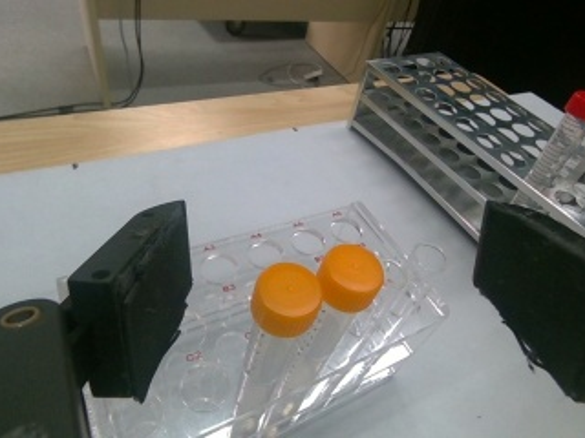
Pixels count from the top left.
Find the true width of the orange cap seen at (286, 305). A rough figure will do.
around 2 centimetres
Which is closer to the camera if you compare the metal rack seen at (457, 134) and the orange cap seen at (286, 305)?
the orange cap
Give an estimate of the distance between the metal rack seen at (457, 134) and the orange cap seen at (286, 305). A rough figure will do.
around 25 centimetres
